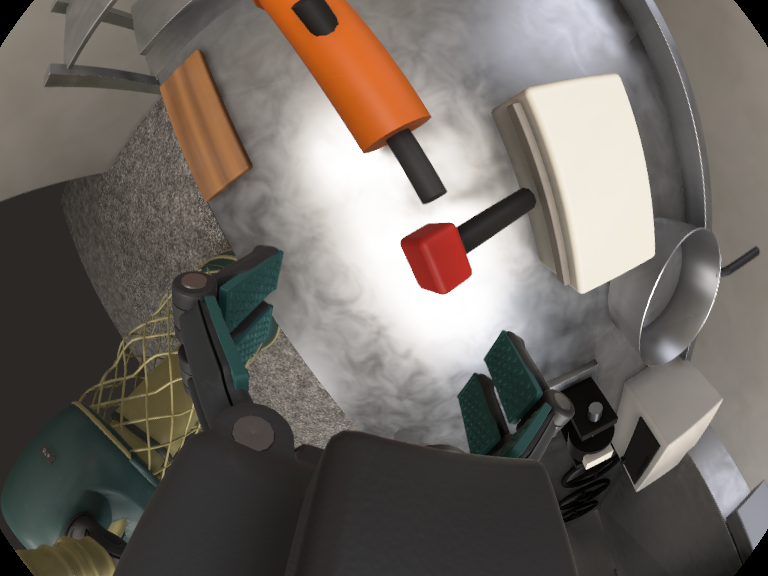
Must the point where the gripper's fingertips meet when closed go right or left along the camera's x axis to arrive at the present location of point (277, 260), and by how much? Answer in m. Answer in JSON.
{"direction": "left", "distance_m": 0.046}

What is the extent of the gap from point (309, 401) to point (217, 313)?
1.887 metres

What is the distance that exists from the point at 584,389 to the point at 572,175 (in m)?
0.429

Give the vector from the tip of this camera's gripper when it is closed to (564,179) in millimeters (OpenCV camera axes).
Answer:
(174, -127, 74)

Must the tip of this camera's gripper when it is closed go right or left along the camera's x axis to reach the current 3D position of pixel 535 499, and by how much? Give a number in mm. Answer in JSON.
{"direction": "right", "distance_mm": 20}

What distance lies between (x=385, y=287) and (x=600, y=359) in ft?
1.563

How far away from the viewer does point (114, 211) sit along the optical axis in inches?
48.40

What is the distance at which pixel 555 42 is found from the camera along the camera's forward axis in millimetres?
221

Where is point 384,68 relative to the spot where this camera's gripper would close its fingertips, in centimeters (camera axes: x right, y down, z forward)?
(0.2, -21.1, 4.7)

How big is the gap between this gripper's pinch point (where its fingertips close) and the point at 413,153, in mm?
170

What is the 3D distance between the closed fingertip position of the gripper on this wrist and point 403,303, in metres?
0.275

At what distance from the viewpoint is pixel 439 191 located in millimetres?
225

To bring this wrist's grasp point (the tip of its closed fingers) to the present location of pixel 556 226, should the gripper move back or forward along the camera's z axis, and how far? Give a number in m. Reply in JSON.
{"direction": "forward", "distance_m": 0.112}

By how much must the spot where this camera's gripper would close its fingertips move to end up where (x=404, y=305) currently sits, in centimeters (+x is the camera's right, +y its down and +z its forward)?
(3.2, 0.3, 27.4)

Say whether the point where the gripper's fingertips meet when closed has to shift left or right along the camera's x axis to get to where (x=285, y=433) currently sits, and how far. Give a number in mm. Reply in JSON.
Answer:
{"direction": "left", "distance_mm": 17}

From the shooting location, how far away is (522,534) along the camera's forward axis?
1.8cm

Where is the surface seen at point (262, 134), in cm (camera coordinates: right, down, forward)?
(-17.0, -21.5, 31.5)

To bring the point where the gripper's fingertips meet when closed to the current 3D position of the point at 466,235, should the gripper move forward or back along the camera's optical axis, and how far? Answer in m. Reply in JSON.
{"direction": "forward", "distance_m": 0.083}

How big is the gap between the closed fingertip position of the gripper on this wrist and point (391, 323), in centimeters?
29.1

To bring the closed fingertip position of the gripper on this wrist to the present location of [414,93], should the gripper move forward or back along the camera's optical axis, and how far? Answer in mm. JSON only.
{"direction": "forward", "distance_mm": 65}
